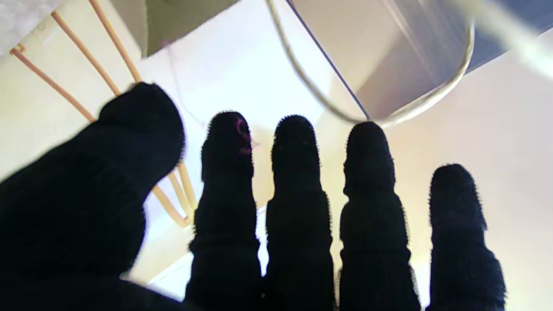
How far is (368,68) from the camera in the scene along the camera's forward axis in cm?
48.2

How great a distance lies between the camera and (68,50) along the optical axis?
56.0 centimetres

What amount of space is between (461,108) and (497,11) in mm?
130

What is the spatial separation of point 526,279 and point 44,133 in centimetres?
82.6

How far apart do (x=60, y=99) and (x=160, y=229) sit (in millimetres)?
270

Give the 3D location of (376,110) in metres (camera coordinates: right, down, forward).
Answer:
(0.149, -0.066, 0.493)

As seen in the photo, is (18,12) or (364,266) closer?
(364,266)

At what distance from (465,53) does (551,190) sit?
0.239 m

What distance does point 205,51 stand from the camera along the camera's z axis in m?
0.525

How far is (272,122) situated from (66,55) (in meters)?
0.346

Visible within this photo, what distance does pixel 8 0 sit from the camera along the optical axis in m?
0.458

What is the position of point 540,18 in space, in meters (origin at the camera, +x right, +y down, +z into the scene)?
(0.343, -0.178, 0.422)

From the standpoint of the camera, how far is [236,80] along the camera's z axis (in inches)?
20.75

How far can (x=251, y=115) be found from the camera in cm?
53.5

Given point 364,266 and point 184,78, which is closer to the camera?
point 364,266

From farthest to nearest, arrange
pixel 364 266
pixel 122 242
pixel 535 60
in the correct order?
pixel 535 60
pixel 364 266
pixel 122 242

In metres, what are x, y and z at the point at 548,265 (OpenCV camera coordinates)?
(0.416, 0.168, 0.479)

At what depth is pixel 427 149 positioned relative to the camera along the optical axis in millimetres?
488

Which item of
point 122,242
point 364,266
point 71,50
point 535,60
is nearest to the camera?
point 122,242

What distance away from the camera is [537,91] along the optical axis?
1.449 feet

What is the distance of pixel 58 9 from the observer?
54.6cm

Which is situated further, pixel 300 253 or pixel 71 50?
pixel 71 50

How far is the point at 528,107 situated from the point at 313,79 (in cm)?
30.3
